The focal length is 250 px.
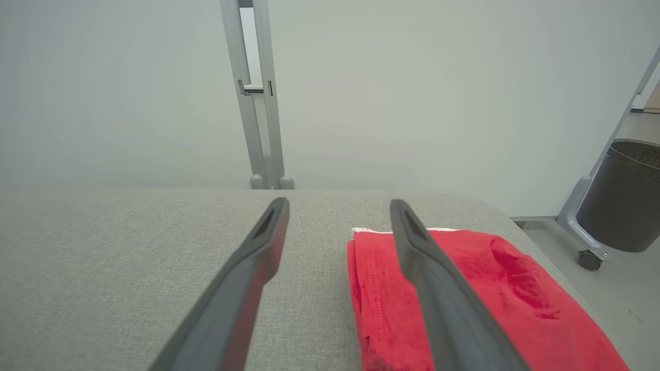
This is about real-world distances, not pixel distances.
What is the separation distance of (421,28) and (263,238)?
2.094 feet

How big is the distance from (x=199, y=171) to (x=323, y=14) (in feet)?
1.78

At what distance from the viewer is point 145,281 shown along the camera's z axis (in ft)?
0.89

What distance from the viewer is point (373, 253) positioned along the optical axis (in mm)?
230

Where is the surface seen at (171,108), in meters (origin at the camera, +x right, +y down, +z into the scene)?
(-0.410, -0.198, 0.656)

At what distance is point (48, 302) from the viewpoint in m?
0.25

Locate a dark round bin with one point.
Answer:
(624, 196)

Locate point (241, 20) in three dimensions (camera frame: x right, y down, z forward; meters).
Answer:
(-0.196, -0.369, 0.559)

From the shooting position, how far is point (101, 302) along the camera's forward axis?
0.25 m

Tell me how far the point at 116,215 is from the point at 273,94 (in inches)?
16.40

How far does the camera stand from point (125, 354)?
0.690 ft

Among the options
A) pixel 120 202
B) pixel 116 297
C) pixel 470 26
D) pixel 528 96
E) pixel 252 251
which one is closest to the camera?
pixel 252 251

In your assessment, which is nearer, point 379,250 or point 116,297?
point 379,250

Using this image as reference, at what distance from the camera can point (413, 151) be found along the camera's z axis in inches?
28.12

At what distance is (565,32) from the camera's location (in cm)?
56.1

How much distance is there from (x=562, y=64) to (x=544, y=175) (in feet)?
1.12

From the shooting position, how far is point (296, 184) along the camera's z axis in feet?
2.54

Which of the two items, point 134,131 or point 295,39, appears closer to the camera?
point 295,39
